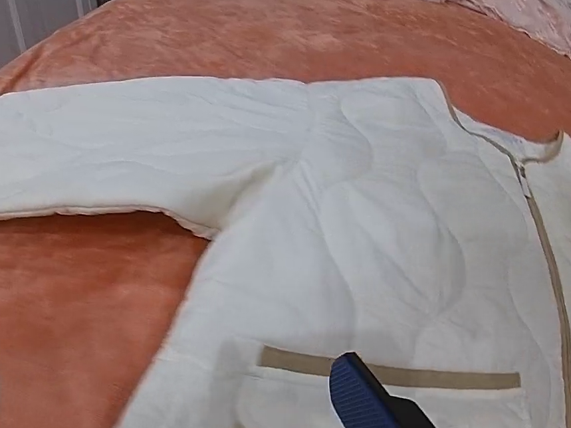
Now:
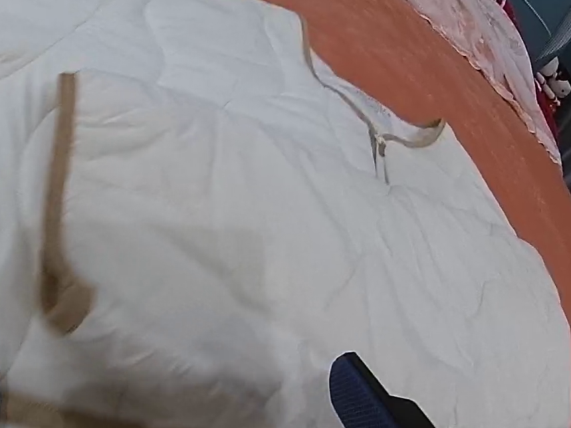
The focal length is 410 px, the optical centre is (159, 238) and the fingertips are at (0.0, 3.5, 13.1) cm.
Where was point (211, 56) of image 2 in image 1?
[396, 134]
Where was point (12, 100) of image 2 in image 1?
[300, 189]
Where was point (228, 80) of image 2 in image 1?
[413, 149]
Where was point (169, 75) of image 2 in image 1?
[377, 155]
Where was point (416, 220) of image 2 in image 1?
[563, 224]
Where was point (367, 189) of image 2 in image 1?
[520, 204]
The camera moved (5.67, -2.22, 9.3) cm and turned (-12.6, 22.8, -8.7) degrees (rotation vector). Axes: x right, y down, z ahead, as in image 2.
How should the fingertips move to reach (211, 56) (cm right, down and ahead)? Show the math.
In image 1: (396, 134)
Lens distortion: too large to triangulate
Estimated depth ≈ 22.9 cm
Right of the camera ≈ 3.1 cm
Down from the camera ≈ -11.0 cm
From the fingertips = (right, down, depth) - fingertips = (3.1, -11.0, 22.9) - (0.0, 3.5, 13.1) = (3.1, -14.5, 9.8) cm
Between the fingers? no
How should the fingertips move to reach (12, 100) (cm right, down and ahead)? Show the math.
In image 1: (300, 189)
Lens distortion: too large to triangulate
Estimated depth ≈ 15.5 cm
Right of the camera ≈ -6.1 cm
Down from the camera ≈ -5.7 cm
From the fingertips = (right, down, depth) - fingertips = (-6.1, -5.7, 15.5) - (0.0, 3.5, 13.1) = (-6.1, -9.2, 2.4) cm
Between the fingers? no
